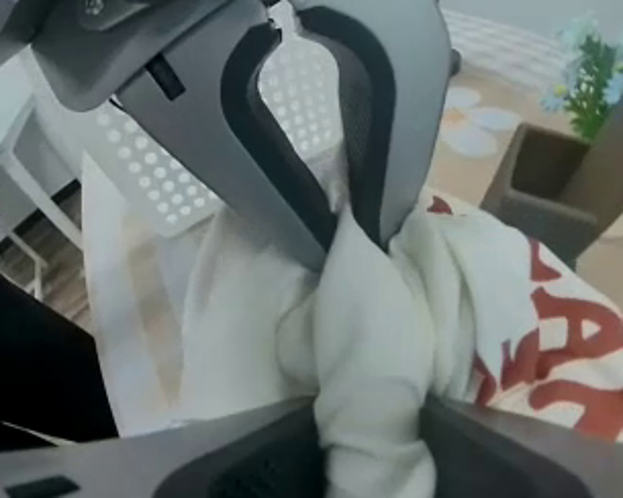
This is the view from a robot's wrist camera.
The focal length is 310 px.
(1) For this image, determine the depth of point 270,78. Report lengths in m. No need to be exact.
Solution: ~0.25 m
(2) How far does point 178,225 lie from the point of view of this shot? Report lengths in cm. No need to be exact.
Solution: ~30 cm
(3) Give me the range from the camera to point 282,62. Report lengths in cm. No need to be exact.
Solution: ~24 cm
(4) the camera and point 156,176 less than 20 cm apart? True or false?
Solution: false
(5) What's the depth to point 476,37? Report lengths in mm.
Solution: ~514 mm
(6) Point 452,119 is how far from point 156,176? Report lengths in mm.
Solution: ~330 mm
